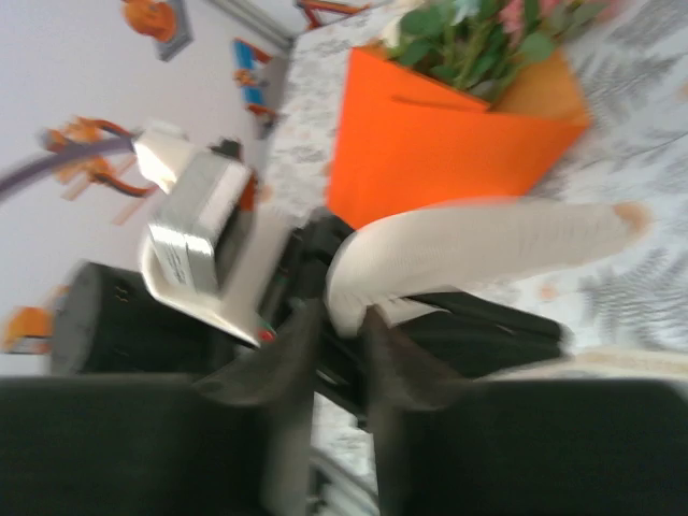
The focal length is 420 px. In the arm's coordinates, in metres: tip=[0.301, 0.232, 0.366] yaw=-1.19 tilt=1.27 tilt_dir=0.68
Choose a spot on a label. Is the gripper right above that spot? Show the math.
Label: pixel (174, 251)
Going straight down, the gripper lands at: (602, 354)
Gap right in the picture ≈ -0.043 m
Gap up in the picture ≈ 0.020 m
Picture right, in the arm's axes = (cos(yaw), sin(yaw)) = (cos(-1.19), sin(-1.19)) = (0.372, -0.928)
Picture up, in the arm's axes = (-sin(yaw), cos(yaw)) = (0.928, 0.372)
Move = gap right × picture right + gap up × picture up = -0.043 × (0.372, -0.928) + 0.020 × (0.928, 0.372) = (0.003, 0.047) m
New position = tip + move = (0.301, 0.232) + (0.003, 0.047) = (0.304, 0.279) m
Distance to move = √(0.003² + 0.047²) = 0.047 m
Lined up (within 0.02 m)? 0.047 ≥ 0.02, so no
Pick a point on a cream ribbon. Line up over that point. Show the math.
Cream ribbon: pixel (473, 242)
Going straight down, the gripper lands at: (602, 354)
Gap right in the picture ≈ 0.030 m (measured parallel to the ground, though from here the point appears left of the landing spot)
Gap up in the picture ≈ 0.030 m
Picture right, in the arm's axes = (cos(yaw), sin(yaw)) = (cos(-1.19), sin(-1.19)) = (0.372, -0.928)
Picture up, in the arm's axes = (-sin(yaw), cos(yaw)) = (0.928, 0.372)
Move = gap right × picture right + gap up × picture up = 0.030 × (0.372, -0.928) + 0.030 × (0.928, 0.372) = (0.039, -0.017) m
New position = tip + move = (0.301, 0.232) + (0.039, -0.017) = (0.340, 0.215) m
Distance to move = √(0.039² + (-0.017)²) = 0.043 m
Lined up before the move (within 0.02 m)? 0.043 ≥ 0.02, so no
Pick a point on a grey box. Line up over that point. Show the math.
Grey box: pixel (206, 198)
Going straight down, the gripper lands at: (602, 354)
Gap right in the picture ≈ -0.023 m
Gap up in the picture ≈ 0.036 m
Picture right, in the arm's axes = (cos(yaw), sin(yaw)) = (cos(-1.19), sin(-1.19)) = (0.372, -0.928)
Picture up, in the arm's axes = (-sin(yaw), cos(yaw)) = (0.928, 0.372)
Move = gap right × picture right + gap up × picture up = -0.023 × (0.372, -0.928) + 0.036 × (0.928, 0.372) = (0.025, 0.035) m
New position = tip + move = (0.301, 0.232) + (0.025, 0.035) = (0.326, 0.267) m
Distance to move = √(0.025² + 0.035²) = 0.043 m
Lined up before the move (within 0.02 m)? 0.043 ≥ 0.02, so no
